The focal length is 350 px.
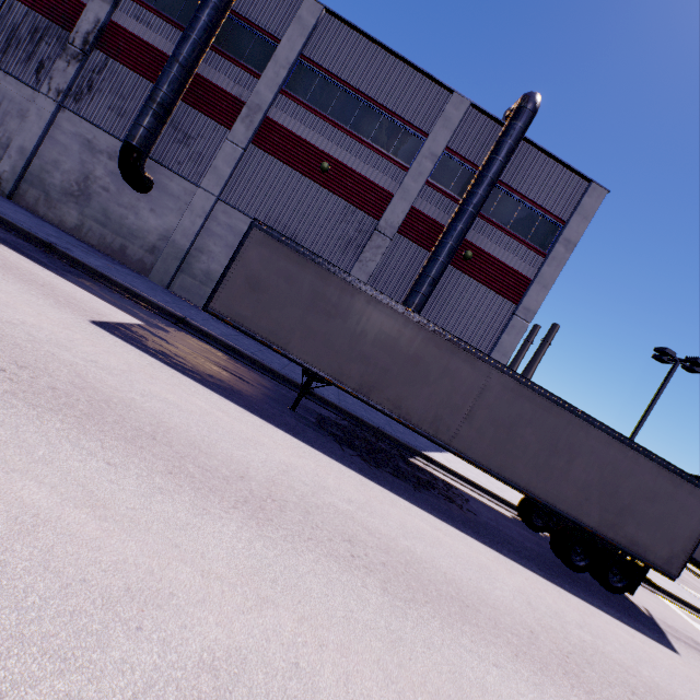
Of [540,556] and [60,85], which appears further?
[60,85]

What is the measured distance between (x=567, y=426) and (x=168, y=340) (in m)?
11.2

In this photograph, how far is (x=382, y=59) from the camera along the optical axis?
54.2 feet

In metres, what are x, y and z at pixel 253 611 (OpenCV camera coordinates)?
(-0.84, 2.28, 3.05)

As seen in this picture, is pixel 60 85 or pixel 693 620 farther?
pixel 60 85

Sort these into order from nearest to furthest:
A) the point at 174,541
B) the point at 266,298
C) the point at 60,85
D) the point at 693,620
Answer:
1. the point at 174,541
2. the point at 266,298
3. the point at 693,620
4. the point at 60,85

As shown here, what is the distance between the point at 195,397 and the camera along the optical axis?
6832 mm

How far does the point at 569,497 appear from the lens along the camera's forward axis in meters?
9.81

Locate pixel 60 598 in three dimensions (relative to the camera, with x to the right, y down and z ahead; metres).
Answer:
(-1.94, 1.67, 2.34)

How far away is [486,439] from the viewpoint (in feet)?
31.9

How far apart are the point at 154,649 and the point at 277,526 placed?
2062mm

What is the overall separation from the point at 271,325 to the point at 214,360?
220 cm

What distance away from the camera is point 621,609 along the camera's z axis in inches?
353

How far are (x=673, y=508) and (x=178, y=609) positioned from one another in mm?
12900

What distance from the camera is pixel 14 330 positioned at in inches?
214

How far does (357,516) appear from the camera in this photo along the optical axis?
5812 millimetres

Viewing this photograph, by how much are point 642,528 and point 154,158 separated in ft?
75.9

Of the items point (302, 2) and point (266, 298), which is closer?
point (266, 298)

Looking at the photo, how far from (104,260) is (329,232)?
9.65 meters

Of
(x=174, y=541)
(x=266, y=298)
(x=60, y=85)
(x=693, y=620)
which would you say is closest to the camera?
(x=174, y=541)

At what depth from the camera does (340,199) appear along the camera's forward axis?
55.0 feet

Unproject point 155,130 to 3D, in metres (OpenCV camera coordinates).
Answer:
(-8.16, -9.21, 14.70)

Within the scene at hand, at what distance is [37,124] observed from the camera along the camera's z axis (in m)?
15.7
